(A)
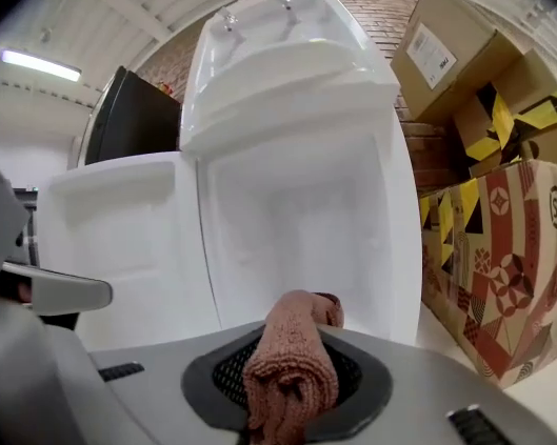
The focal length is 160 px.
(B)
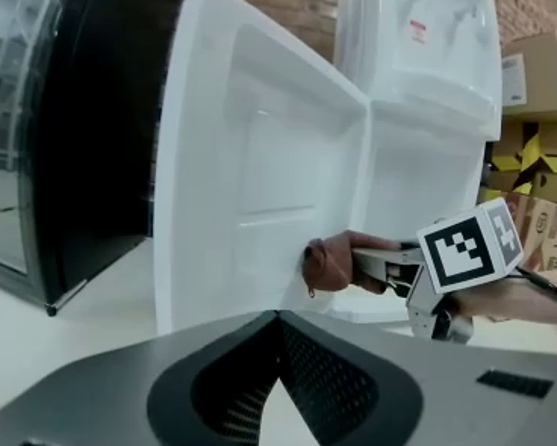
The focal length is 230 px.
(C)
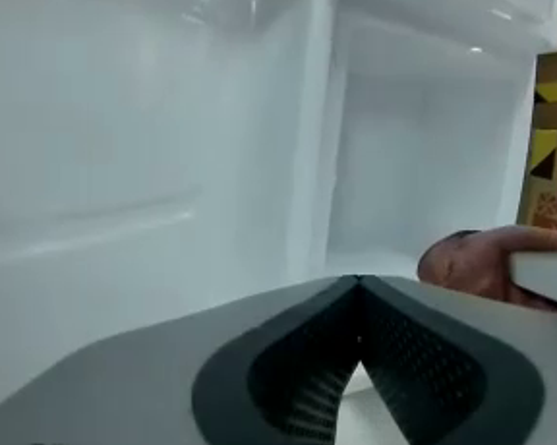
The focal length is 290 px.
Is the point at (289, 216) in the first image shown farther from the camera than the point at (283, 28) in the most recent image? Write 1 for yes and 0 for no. 1
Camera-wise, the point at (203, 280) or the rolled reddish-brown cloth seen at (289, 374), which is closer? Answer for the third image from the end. The rolled reddish-brown cloth seen at (289, 374).
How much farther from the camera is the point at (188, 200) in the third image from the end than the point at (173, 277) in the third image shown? 1.2 inches.
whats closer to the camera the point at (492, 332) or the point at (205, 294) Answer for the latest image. The point at (492, 332).
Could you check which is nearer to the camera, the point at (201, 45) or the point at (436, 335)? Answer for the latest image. The point at (436, 335).
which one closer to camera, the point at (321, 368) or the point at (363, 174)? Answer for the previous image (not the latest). The point at (321, 368).
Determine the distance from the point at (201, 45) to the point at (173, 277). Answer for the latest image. 5.5 inches.
